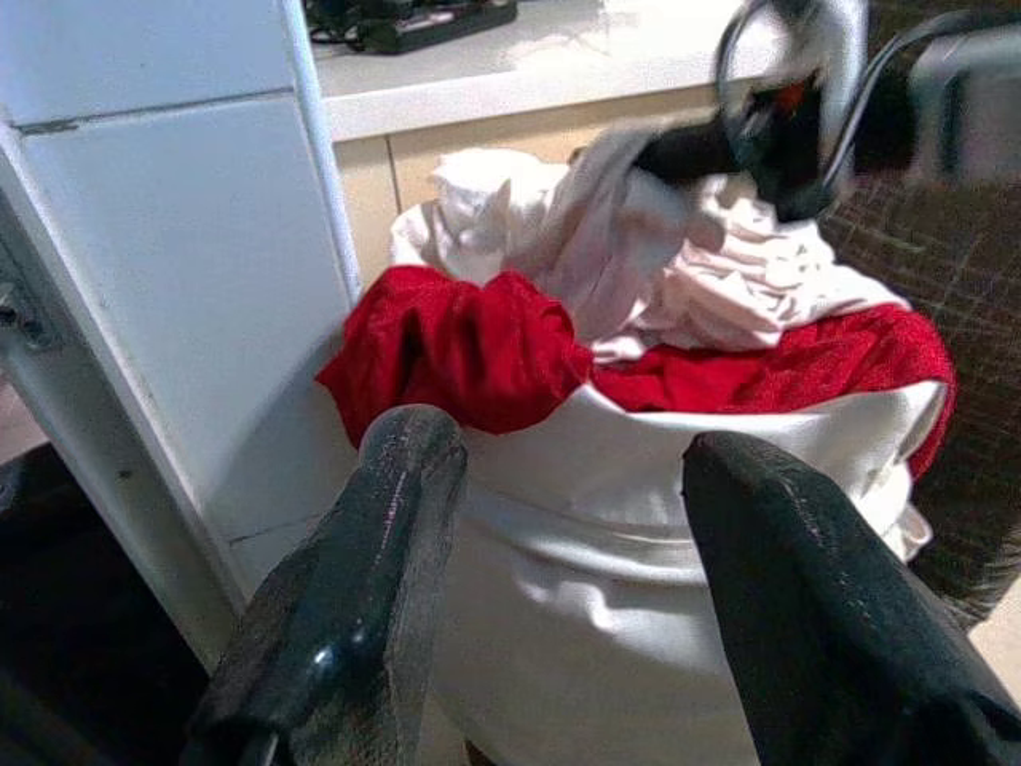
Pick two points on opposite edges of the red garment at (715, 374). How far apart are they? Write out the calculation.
Actual size ≈ 34.7 cm
Edge pixels: (340, 353), (955, 388)
Size in pixels = √((955 − 340)² + (388 − 353)²) = 616 px
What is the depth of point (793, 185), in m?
0.280
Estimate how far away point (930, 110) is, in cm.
26.3
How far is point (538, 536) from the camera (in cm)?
32.4
